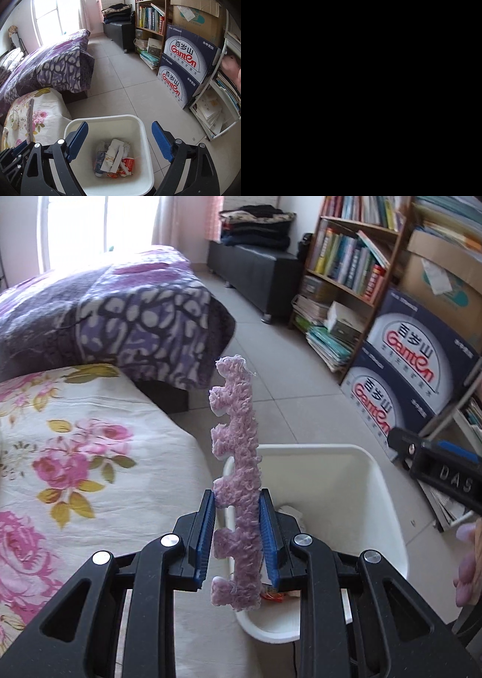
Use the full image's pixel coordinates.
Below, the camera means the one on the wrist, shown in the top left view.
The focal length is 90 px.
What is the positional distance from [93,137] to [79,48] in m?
0.471

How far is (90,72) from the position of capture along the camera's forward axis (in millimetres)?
514

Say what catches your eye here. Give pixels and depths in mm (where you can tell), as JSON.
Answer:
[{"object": "bookshelf", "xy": [150, 19]}, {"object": "bin", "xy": [106, 118], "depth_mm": 248}, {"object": "strip", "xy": [30, 120]}, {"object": "red wrapper", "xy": [129, 163], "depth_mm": 340}, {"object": "white rack", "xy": [218, 105]}]

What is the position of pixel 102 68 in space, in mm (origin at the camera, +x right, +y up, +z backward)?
(-182, 309, -894)

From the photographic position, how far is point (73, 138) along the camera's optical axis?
0.244ft

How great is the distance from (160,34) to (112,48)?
87.0 cm

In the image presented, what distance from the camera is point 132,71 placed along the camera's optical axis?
0.824 meters

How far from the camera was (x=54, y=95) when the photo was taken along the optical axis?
1.230 feet

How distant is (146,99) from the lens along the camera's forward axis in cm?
61.4

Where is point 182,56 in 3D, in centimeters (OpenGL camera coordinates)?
(37.0, 25.3, -42.1)

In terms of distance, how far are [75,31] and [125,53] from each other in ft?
3.360

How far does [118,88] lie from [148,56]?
15.18 inches

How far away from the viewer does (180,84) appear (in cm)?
51.0

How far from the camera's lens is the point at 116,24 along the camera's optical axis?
0.895 meters

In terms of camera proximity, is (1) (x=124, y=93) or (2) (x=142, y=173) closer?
(2) (x=142, y=173)

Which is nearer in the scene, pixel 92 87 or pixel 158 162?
pixel 158 162

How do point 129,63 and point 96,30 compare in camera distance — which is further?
point 96,30

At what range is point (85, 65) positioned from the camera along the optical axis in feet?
1.526
